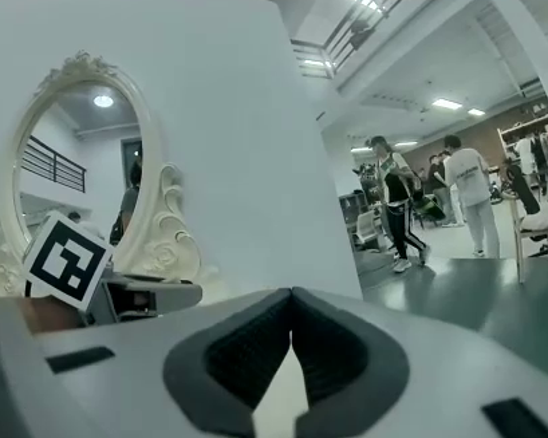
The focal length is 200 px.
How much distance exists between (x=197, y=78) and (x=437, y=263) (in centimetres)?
285.4

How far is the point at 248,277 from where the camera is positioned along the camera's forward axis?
1.864 ft

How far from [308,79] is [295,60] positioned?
8.021 feet

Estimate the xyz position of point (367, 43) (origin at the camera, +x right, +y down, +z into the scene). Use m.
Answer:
(1.147, -2.172, 1.799)

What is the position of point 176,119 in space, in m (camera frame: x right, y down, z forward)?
(-0.290, -0.279, 0.519)

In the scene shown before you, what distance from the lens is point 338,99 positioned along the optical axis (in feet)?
8.900

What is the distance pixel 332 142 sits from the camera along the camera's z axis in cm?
384.8

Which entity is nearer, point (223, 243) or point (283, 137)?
point (223, 243)

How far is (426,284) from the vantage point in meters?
1.668

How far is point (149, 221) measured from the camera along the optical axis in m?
0.470

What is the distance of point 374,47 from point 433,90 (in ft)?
5.647

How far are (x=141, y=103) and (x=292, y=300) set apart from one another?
0.638 meters

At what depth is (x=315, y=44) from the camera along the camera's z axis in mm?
2566

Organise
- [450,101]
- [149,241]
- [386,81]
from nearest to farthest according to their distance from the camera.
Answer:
[149,241]
[386,81]
[450,101]

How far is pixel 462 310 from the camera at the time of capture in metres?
1.074

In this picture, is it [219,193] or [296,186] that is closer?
[219,193]

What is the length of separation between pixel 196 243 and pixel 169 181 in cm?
17.4

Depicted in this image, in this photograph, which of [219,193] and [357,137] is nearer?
[219,193]

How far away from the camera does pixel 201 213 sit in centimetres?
53.7

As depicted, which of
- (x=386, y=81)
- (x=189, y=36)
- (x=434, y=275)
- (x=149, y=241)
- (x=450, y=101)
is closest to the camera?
(x=149, y=241)

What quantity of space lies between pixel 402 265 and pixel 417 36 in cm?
275.4

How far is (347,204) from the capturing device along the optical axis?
3.763m

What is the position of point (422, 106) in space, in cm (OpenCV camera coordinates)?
(290.0, -214.4, 296.2)
